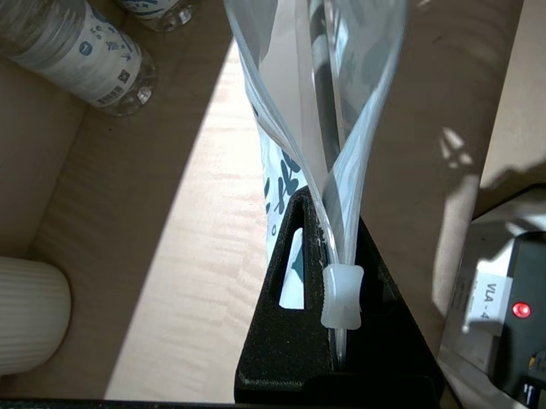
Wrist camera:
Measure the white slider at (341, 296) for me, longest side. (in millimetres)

14 mm

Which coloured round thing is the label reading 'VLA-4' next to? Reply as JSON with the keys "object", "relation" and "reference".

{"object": "VLA-4 label", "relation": "next to", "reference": "round red button or light"}

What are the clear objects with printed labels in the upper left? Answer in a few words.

Clear plastic bottles

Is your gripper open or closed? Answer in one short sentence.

My gripper is closed.

